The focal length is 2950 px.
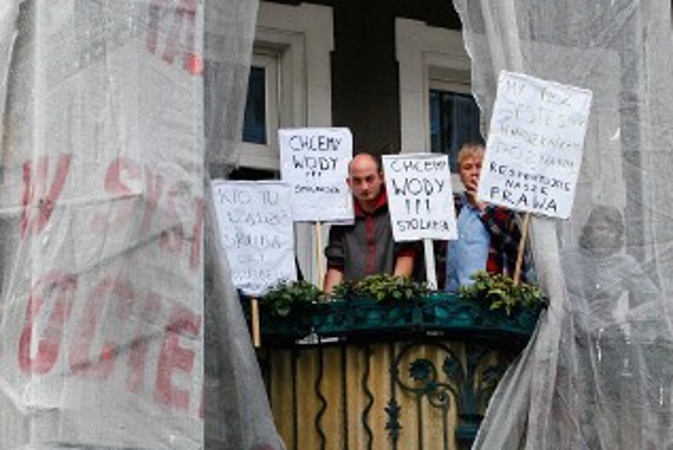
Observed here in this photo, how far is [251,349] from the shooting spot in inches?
459

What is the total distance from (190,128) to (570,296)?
84.8 inches

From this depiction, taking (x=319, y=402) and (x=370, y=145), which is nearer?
(x=319, y=402)

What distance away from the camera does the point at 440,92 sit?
15.0m

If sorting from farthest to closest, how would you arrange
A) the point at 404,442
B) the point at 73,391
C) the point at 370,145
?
the point at 370,145 > the point at 404,442 > the point at 73,391

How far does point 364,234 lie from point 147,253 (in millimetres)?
2416

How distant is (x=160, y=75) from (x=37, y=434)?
59.2 inches

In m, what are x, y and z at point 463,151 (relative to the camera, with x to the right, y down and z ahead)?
(0.57, -0.33, 13.18)

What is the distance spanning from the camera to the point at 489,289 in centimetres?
1218

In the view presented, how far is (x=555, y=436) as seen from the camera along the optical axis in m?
12.1

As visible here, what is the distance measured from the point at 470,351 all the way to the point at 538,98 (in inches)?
43.7

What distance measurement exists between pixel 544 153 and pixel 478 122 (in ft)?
9.08

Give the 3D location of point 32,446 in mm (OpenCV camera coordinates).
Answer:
(-1050, 767, 10185)

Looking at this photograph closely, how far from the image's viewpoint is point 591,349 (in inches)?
484

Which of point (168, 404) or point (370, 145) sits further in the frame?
point (370, 145)

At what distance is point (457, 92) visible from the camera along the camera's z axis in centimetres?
1504

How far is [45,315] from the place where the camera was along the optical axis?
34.2 feet

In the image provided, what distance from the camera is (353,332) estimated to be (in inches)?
482

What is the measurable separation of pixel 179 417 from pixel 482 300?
2.04 m

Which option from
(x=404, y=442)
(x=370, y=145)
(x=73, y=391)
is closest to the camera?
(x=73, y=391)

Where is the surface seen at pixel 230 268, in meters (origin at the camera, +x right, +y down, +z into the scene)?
(-0.44, 0.18, 12.12)

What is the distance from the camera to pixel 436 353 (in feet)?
40.4

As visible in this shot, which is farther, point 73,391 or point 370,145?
point 370,145
